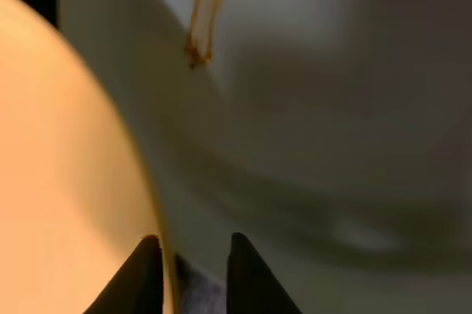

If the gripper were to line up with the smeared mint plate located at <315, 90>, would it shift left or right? right
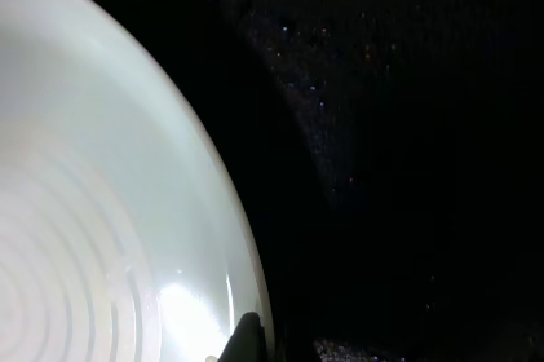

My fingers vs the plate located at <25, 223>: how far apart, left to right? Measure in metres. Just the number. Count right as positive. -0.067
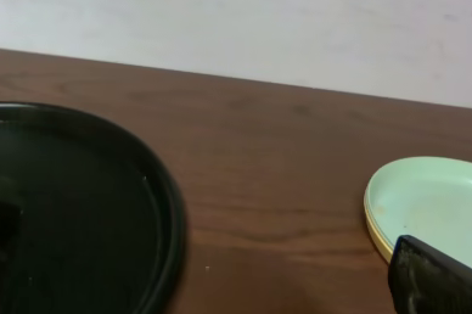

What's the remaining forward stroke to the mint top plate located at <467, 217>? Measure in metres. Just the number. 0.225
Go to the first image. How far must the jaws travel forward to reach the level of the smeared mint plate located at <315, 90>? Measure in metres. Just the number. 0.038
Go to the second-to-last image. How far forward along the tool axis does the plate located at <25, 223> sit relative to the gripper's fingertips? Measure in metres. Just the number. 0.031
